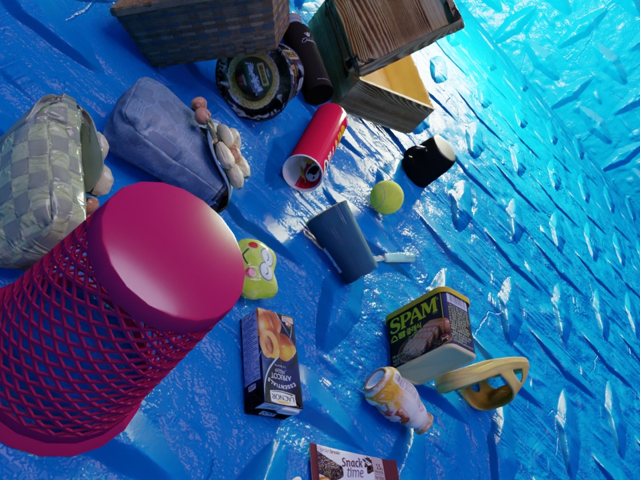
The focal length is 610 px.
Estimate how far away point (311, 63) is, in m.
1.226
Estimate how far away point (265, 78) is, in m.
0.990
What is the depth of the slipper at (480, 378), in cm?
104.2
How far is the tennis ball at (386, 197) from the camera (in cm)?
117.7
